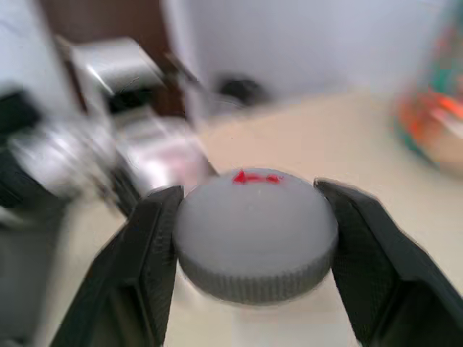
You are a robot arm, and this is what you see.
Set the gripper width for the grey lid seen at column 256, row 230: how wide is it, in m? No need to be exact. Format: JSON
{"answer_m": 0.05}
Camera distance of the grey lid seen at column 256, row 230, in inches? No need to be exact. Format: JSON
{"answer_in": 3}
